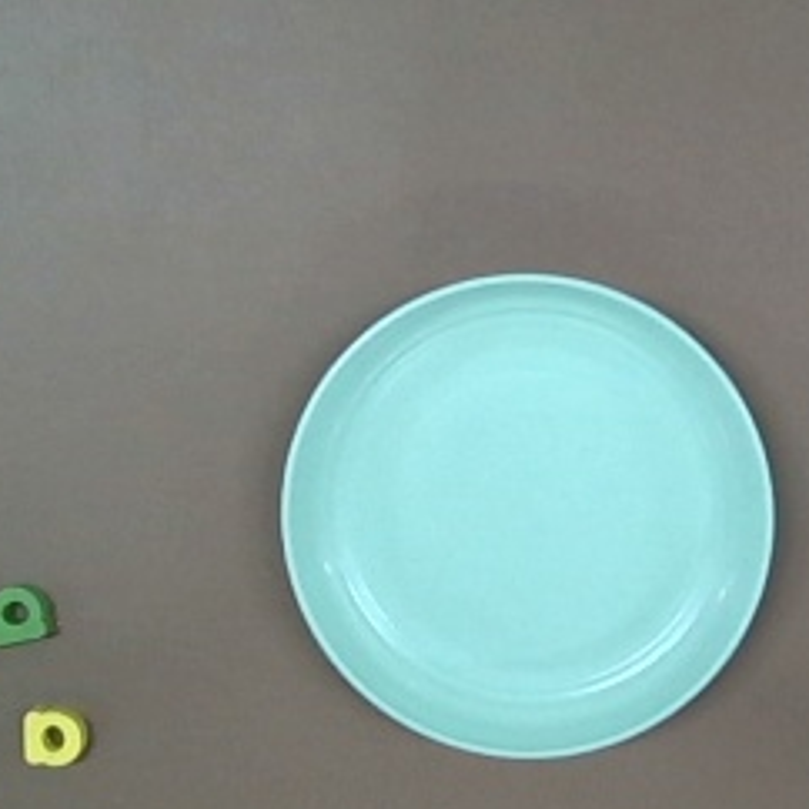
Would a 10 centimeters slot accommodate the blue plate widthwise? (yes/no) no
the depth at the blue plate (centimeters)? 54.1 centimeters
